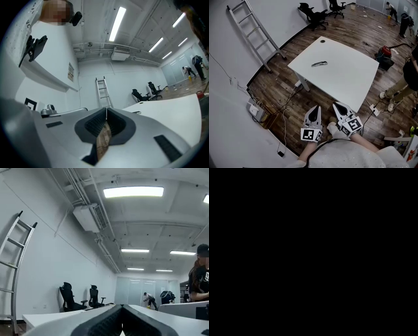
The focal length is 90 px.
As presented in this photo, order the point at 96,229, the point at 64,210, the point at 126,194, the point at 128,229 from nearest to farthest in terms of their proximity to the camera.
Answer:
1. the point at 126,194
2. the point at 64,210
3. the point at 96,229
4. the point at 128,229

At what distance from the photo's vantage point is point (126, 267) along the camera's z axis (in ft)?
21.319

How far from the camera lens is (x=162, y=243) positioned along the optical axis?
160.96 inches

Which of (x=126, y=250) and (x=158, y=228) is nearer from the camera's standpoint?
(x=158, y=228)

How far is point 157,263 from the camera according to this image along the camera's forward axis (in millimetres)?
5761

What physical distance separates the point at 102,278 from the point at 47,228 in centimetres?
400.3

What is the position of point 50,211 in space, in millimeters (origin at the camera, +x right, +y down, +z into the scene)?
(-1309, -973, 2012)

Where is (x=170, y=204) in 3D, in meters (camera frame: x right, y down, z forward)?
(1.887, -1.491, 2.116)

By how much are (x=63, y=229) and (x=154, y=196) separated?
270.6 cm

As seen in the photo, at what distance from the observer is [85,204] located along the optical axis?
98.96 inches

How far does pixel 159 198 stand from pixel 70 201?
255.4 centimetres

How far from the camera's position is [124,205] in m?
2.683

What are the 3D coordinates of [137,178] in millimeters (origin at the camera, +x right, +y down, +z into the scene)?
(715, -1810, 1796)

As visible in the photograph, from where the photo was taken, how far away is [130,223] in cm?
322.1

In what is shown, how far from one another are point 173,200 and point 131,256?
456.8cm

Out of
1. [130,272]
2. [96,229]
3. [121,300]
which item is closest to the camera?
[96,229]

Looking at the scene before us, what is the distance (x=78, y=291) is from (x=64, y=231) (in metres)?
2.068

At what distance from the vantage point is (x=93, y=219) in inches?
105.90

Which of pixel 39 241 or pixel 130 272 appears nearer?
pixel 39 241

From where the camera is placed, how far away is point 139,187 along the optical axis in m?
1.491

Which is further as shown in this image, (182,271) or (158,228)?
(182,271)

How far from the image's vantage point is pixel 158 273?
542.4 centimetres

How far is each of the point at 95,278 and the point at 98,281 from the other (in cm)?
43.3
